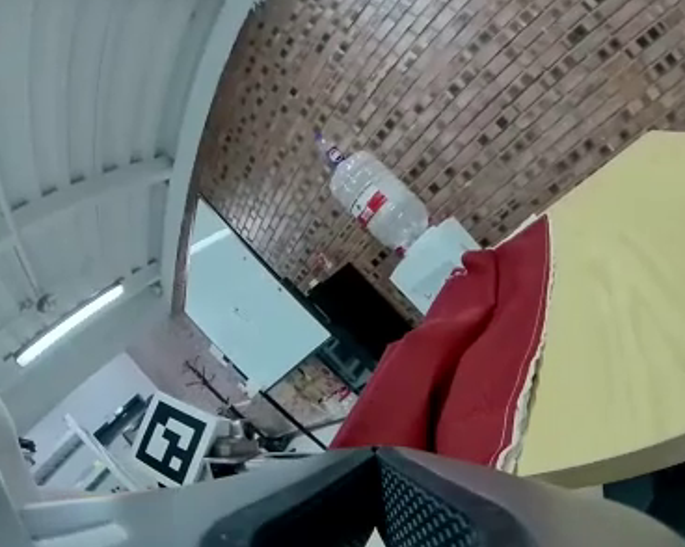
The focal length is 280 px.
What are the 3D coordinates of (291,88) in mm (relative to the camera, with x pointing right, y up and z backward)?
(-297, 1017, -1441)

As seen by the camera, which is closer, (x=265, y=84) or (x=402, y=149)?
(x=402, y=149)

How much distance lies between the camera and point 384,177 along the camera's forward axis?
113.9 cm

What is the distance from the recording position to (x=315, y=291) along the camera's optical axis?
1.458 meters

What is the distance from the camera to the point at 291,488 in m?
0.070

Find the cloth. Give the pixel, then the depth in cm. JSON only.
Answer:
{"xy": [466, 341], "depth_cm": 29.4}

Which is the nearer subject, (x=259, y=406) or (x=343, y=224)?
(x=343, y=224)

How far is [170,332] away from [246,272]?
3626 millimetres

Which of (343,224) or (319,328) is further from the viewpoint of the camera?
(343,224)

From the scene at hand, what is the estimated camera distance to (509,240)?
0.586 m

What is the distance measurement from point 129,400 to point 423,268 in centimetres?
602.8

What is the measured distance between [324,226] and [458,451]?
161.8cm

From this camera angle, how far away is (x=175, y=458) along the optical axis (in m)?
0.183

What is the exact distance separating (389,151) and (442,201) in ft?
1.160

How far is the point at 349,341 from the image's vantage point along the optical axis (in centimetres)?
118.9

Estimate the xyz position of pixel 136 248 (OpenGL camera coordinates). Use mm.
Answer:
(-2329, 332, -2911)

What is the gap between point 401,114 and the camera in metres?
1.228

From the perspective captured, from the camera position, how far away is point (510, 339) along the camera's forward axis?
0.875 feet
